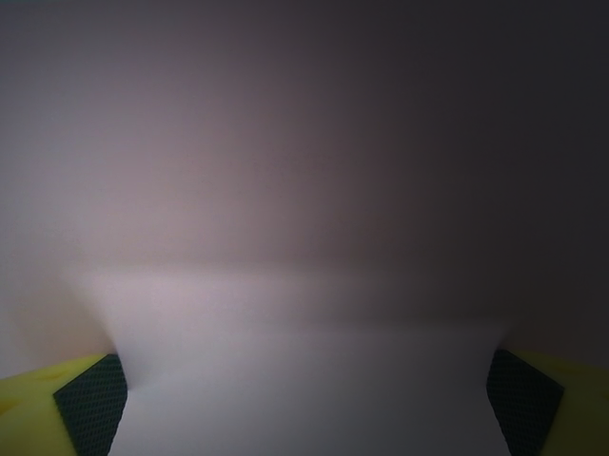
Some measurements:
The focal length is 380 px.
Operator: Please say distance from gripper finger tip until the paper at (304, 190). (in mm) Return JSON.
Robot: {"estimate_mm": 47}
